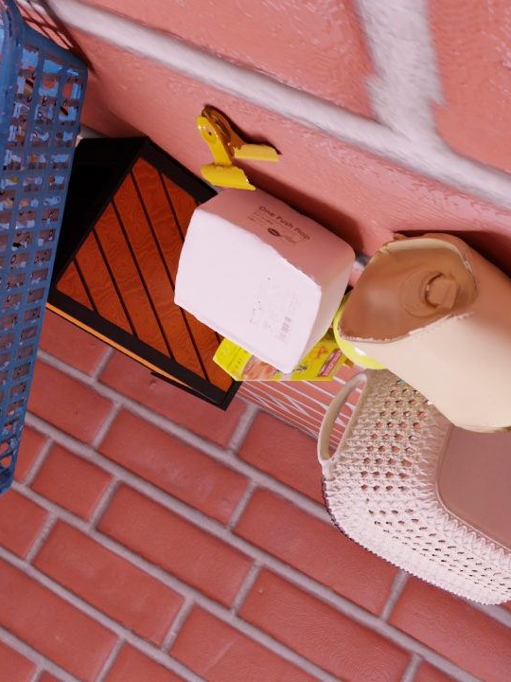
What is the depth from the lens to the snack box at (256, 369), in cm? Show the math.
Edge pixels: (218, 365), (343, 353)
Actual span across the line of sight ~ 10.3 cm
Span in pixels = sqrt((343 - 218)**2 + (365 - 353)**2) = 126 px
Focal length ~ 870 px
Depth = focal length * actual span / span in pixels = 870 * 10.3 / 126 = 71.1 cm
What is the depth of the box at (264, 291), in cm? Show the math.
Edge pixels: (187, 229), (333, 320)
Actual span across the line of sight ~ 12.3 cm
Span in pixels = sqrt((333 - 187)**2 + (320 - 229)**2) = 172 px
Depth = focal length * actual span / span in pixels = 870 * 12.3 / 172 = 62.2 cm
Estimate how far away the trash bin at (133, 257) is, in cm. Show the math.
Edge pixels: (147, 137), (179, 388)
Actual span across the line of sight ~ 20.8 cm
Span in pixels = sqrt((179 - 147)**2 + (388 - 137)**2) = 253 px
Depth = focal length * actual span / span in pixels = 870 * 20.8 / 253 = 71.5 cm
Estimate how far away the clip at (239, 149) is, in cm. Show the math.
Edge pixels: (202, 110), (277, 161)
Actual span across the line of sight ~ 5.4 cm
Span in pixels = sqrt((277 - 202)**2 + (161 - 110)**2) = 91 px
Depth = focal length * actual span / span in pixels = 870 * 5.4 / 91 = 51.6 cm
